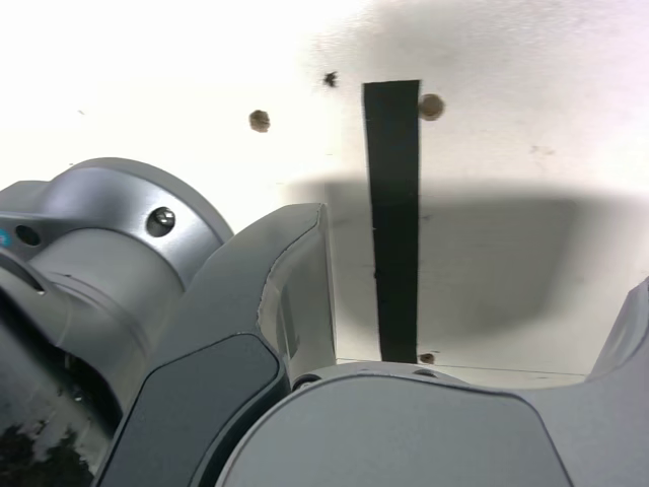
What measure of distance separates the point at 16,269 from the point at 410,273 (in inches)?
5.80

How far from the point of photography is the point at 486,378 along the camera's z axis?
8.54 inches

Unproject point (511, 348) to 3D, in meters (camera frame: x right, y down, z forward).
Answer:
(0.097, 0.053, 0.201)

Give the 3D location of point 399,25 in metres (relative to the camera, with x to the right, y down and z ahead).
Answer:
(0.025, -0.070, 0.127)

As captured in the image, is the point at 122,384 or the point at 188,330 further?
the point at 122,384

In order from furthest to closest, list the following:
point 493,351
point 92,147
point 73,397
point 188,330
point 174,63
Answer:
point 493,351 > point 92,147 > point 174,63 > point 73,397 > point 188,330

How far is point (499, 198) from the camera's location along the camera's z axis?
0.155 m

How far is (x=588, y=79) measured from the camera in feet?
0.414

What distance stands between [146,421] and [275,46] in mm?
123

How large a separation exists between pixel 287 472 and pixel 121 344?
11.5 centimetres

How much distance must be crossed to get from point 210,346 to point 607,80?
14.3 cm

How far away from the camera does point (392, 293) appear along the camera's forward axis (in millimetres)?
193

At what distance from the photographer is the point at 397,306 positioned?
0.649 feet

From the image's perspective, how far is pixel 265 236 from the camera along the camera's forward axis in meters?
0.101

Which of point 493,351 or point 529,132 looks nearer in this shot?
point 529,132

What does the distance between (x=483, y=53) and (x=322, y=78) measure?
54 millimetres

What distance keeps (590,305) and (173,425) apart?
18.5 centimetres

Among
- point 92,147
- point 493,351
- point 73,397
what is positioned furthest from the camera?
point 493,351

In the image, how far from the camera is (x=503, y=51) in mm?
126

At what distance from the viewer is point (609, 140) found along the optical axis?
0.136m

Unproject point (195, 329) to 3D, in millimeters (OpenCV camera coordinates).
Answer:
(-25, 17, 77)

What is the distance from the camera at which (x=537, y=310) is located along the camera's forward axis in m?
0.184

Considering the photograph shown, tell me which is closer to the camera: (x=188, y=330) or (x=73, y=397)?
(x=188, y=330)
